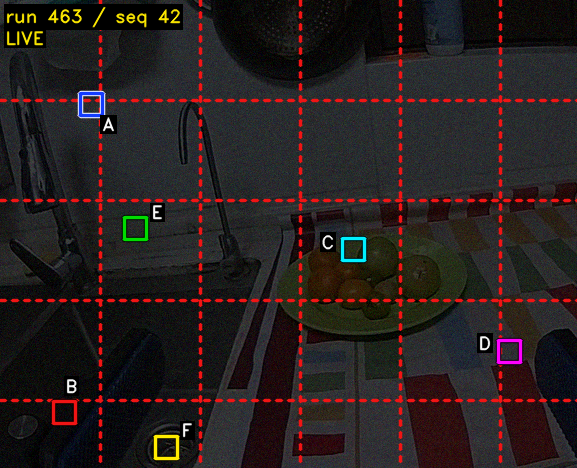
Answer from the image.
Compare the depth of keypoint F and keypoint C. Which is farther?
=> keypoint C
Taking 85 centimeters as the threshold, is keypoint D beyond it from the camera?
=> No.
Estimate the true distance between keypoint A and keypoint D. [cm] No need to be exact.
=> 69
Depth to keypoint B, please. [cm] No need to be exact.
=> 8
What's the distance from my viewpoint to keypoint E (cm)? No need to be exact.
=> 75
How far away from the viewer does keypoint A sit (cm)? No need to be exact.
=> 68
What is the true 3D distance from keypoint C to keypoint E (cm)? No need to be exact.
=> 39
